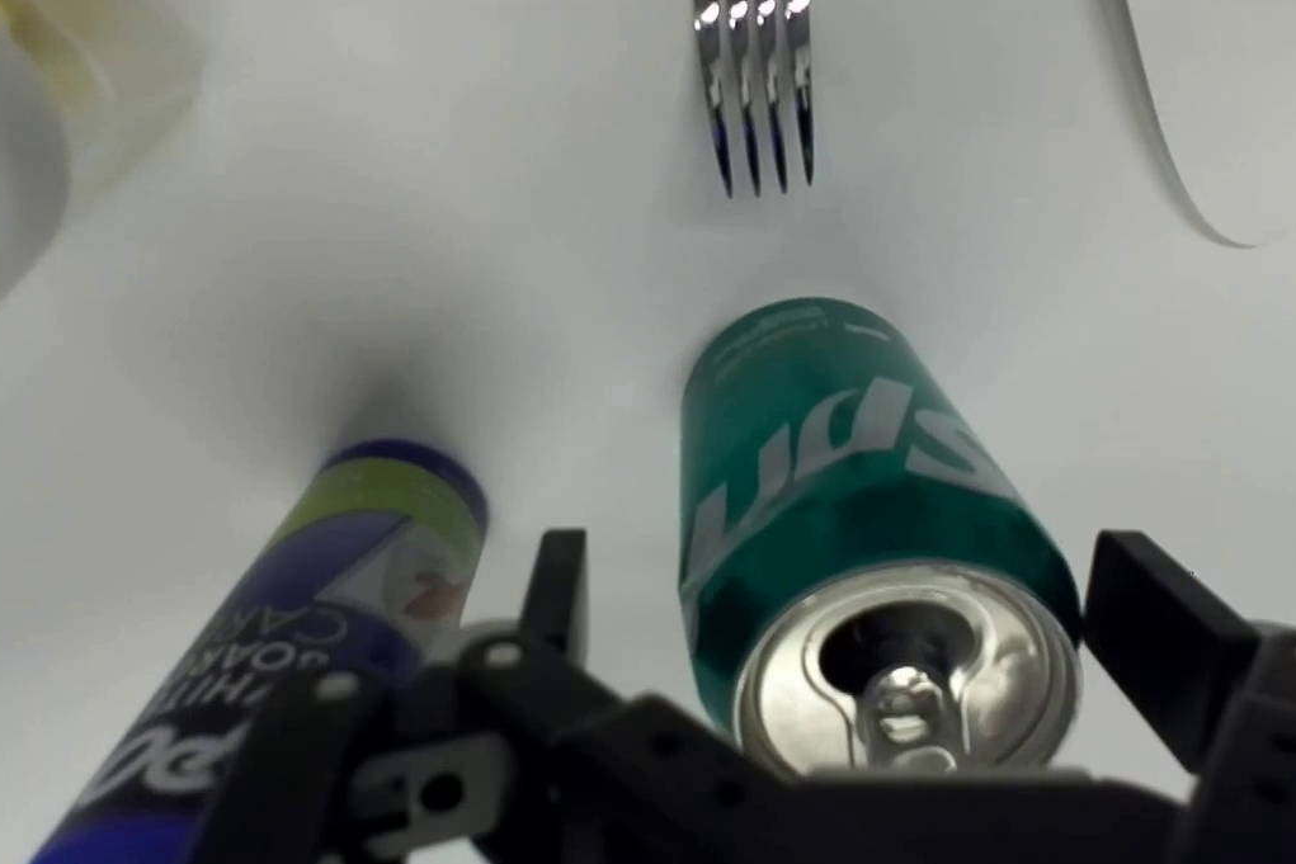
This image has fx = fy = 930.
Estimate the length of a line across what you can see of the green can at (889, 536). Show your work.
Real size ≈ 6.4 cm
Endpoints: (681, 536), (1049, 536)
Size in the image = 1049 - 681 = 368 px
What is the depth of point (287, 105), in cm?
21.0
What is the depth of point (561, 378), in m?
0.24
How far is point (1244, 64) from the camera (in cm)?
20.6
